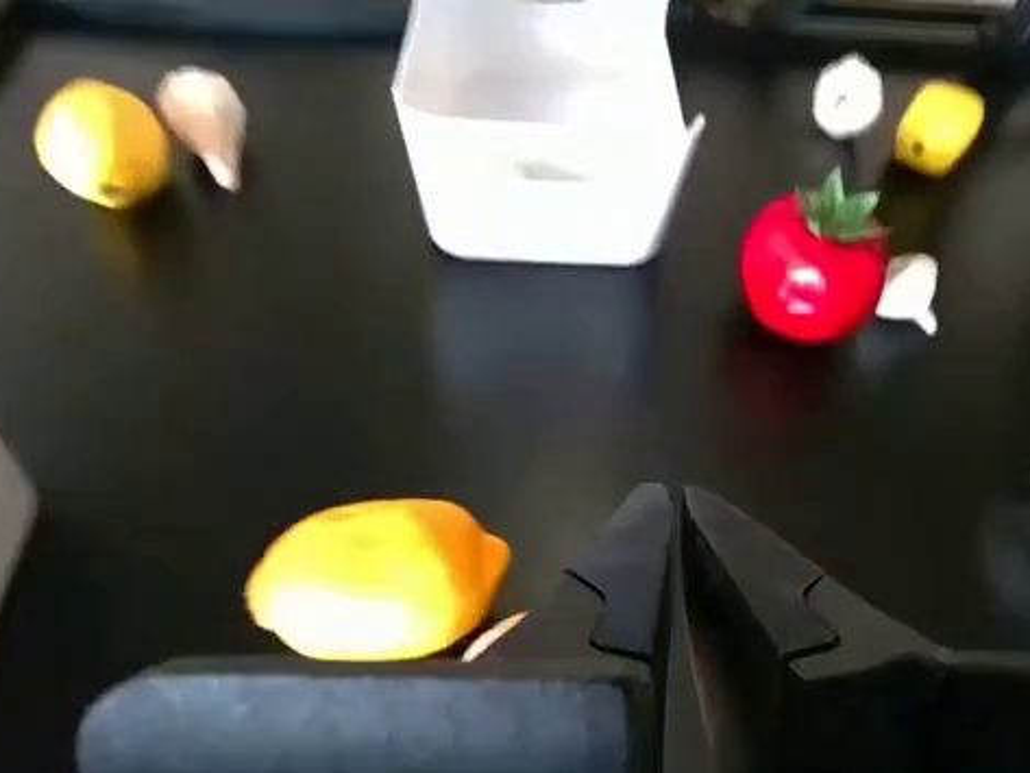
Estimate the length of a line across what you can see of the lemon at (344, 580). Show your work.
Actual size ≈ 7.9 cm
Edges: (247, 580), (501, 580)
Apparent size = 501 - 247 = 254 px
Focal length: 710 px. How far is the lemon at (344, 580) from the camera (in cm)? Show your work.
Distance = focal length · actual size / apparent size = 710 · 7.9 / 254 = 22.1 cm
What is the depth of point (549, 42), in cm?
44.2
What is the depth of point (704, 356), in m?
0.337
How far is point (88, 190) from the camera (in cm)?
33.7
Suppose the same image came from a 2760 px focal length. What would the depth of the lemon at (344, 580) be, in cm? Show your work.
Distance = focal length · actual size / apparent size = 2760 · 7.9 / 254 = 85.8 cm
